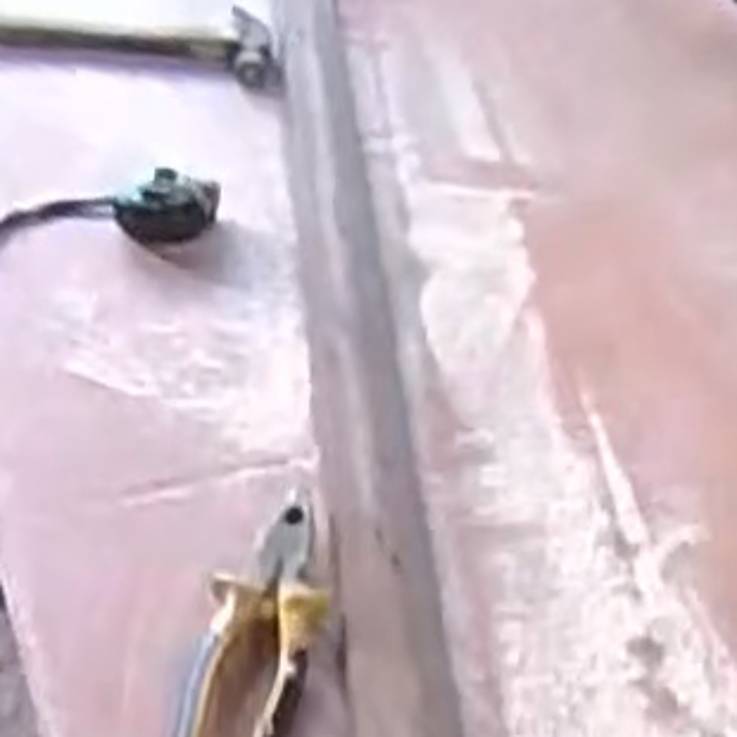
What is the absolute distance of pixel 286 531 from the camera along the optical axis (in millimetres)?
856

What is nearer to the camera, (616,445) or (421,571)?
(421,571)

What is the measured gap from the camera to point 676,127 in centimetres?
128.1

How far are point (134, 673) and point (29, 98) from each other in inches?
25.32

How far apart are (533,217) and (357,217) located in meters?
0.14

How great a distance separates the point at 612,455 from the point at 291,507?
216mm

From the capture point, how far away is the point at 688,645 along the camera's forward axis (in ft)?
2.73

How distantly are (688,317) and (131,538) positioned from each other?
463 millimetres

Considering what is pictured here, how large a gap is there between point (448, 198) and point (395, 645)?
0.48 m

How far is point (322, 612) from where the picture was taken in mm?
803

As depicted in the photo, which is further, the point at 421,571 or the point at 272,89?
the point at 272,89

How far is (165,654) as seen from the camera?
79.1cm

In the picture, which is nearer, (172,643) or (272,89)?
(172,643)

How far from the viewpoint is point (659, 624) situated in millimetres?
845

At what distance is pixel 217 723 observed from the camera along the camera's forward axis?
29.63 inches

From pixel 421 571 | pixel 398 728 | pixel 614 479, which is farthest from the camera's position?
pixel 614 479

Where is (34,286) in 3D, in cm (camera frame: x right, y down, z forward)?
(-23.0, -5.7, 105.2)

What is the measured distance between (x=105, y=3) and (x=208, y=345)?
538 millimetres

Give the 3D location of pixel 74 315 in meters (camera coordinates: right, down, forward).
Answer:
(-0.195, -0.036, 1.017)

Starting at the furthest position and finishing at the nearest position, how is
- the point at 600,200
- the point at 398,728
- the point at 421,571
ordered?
1. the point at 600,200
2. the point at 421,571
3. the point at 398,728

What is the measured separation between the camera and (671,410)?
3.337 feet

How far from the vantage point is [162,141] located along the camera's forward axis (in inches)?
49.35

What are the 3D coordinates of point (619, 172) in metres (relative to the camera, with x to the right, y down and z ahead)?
(0.205, -0.160, 1.243)
